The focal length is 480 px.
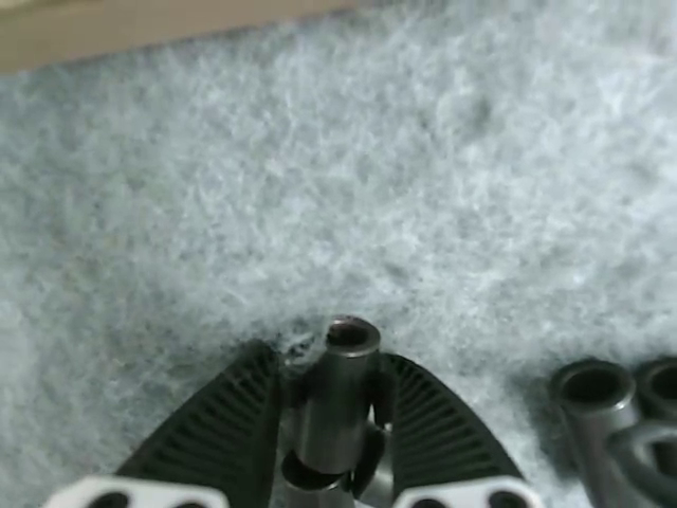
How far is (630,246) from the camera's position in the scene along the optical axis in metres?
0.09

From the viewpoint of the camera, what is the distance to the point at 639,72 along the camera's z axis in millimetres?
80

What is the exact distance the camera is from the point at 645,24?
78mm

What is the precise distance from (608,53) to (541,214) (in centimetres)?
2.9

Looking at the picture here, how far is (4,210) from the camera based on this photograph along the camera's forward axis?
0.330 ft

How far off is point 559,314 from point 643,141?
3.6 cm

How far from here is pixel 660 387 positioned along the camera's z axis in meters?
0.10

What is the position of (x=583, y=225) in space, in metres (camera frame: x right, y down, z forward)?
(0.044, -0.005, 0.091)

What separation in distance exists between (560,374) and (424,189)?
5.0 cm

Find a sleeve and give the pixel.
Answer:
(336, 424)

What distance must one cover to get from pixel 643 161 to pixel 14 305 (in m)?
0.13

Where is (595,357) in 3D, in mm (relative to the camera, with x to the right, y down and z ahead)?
(51, 22, 101)

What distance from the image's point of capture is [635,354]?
0.10 m

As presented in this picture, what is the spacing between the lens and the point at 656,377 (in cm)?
10.0

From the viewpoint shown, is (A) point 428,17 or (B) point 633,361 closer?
(A) point 428,17

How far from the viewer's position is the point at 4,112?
0.09 m
